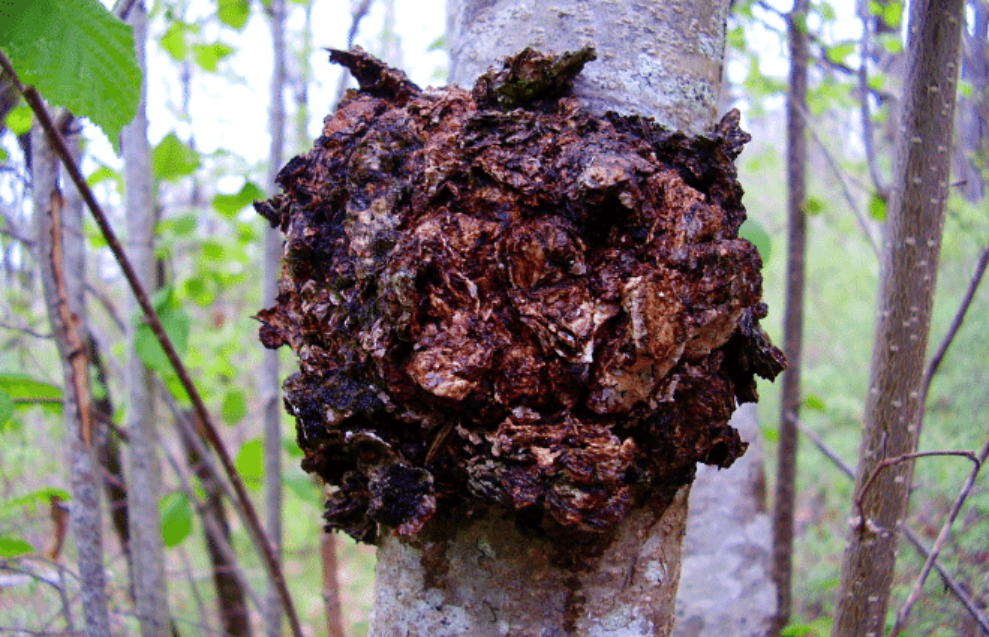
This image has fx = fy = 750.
The camera's distance to the chaga mushroom comes out to 33.6 cm.
The camera's distance to the spot at pixel 673,17 comes out to 39.7 cm.
The camera's distance to the green leaf located at 171,328 comes out to 70.7 cm.
The camera's distance to the spot at pixel 541,376 comes out to 33.0 cm.
The camera's distance to the spot at pixel 573,234 comes out to 34.1 cm.
The camera's distance to the spot at pixel 65,35 comes out to 36.2 cm.
The straight-line distance between the chaga mushroom located at 511,300 and the green leaf located at 171,328 is 48.5 cm.
